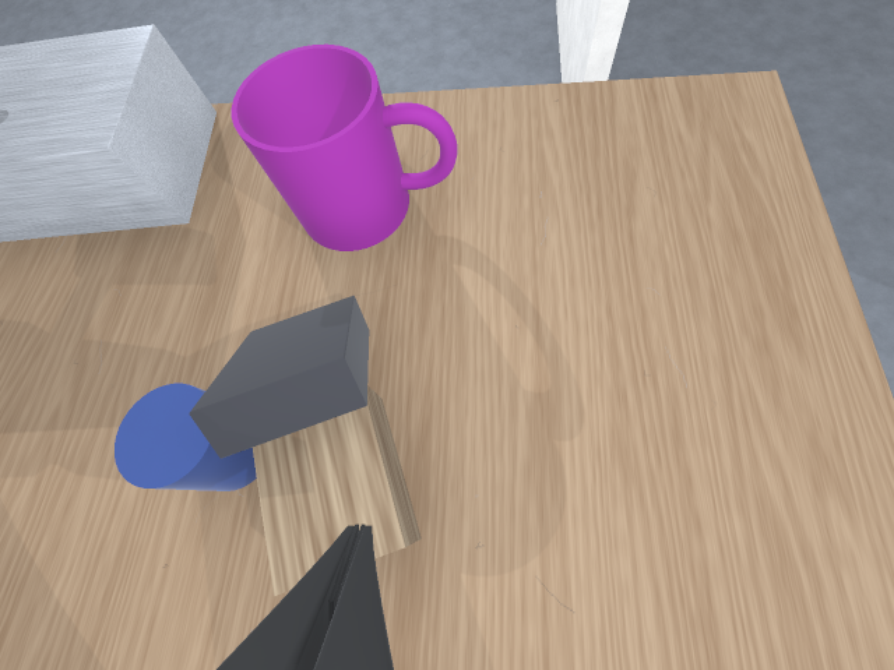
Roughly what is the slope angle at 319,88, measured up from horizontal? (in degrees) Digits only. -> 90
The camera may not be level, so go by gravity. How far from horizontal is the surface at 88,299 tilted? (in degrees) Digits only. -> 0
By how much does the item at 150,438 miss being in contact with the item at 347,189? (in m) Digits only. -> 0.112
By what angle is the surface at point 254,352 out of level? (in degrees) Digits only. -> 43
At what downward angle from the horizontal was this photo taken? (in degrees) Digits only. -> 67
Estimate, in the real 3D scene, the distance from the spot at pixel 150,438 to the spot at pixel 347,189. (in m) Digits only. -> 0.151
